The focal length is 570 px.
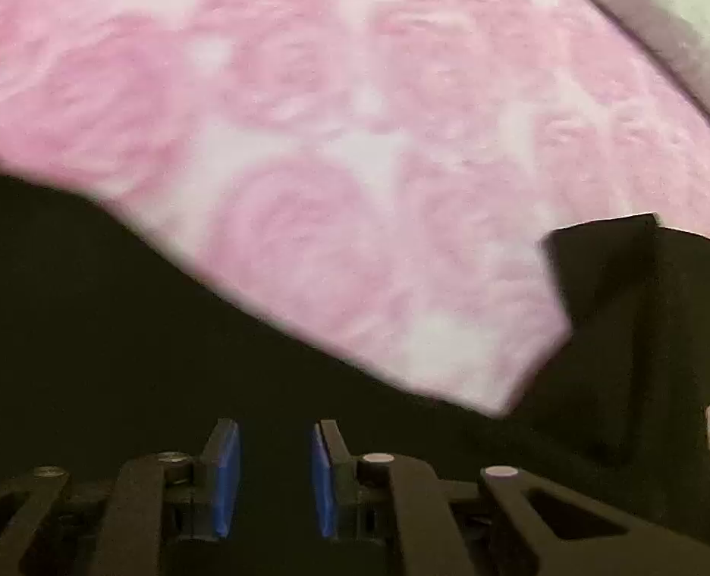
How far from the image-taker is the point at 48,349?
0.693 feet

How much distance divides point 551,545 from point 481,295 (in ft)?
0.931

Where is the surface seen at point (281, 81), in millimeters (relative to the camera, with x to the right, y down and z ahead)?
(-41, -123, 324)

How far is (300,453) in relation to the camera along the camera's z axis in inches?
9.87

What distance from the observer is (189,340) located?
0.245m

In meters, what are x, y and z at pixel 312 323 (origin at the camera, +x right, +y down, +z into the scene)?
(-0.020, 0.018, 0.284)

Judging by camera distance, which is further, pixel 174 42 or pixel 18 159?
pixel 174 42

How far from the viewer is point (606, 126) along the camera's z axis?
497 mm

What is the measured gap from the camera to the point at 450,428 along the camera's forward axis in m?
0.284

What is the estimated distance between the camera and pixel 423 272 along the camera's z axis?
331 mm

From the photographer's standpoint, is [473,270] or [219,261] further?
[473,270]

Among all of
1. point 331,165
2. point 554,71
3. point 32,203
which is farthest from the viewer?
point 554,71

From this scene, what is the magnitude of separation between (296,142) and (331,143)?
2.3 cm

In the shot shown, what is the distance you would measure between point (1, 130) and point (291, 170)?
0.155m

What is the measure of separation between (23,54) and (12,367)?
16.9cm

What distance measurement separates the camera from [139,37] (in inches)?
11.28

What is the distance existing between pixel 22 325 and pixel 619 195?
47.1 cm

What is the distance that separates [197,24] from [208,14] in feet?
0.040

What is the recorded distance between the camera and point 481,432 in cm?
28.5

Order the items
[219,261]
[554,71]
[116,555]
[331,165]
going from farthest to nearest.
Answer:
[554,71], [331,165], [219,261], [116,555]

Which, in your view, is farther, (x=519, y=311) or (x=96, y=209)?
(x=519, y=311)

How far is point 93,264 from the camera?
0.766 ft

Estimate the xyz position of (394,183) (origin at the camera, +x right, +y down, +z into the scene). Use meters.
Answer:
(0.025, -0.063, 0.341)
